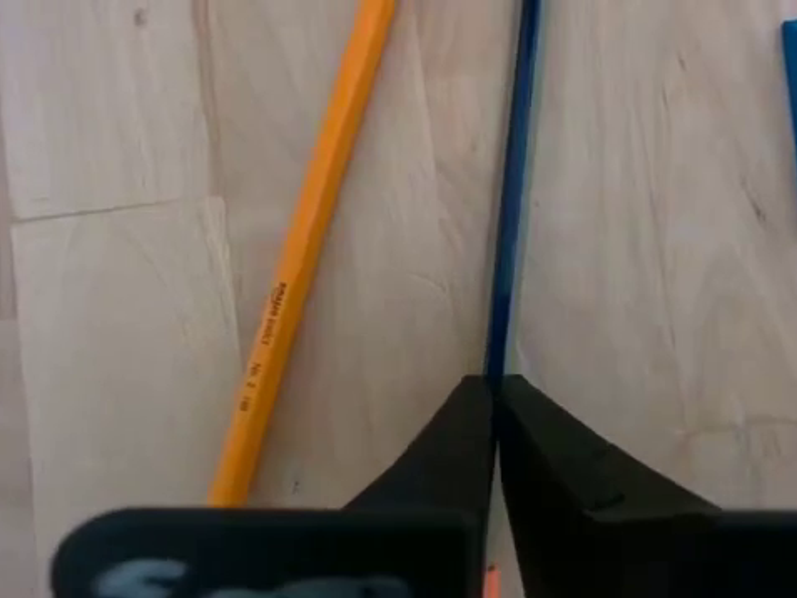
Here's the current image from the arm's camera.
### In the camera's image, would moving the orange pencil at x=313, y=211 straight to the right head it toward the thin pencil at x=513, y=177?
Yes.

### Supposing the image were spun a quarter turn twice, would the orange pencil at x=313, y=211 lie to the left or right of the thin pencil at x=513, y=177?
Right.

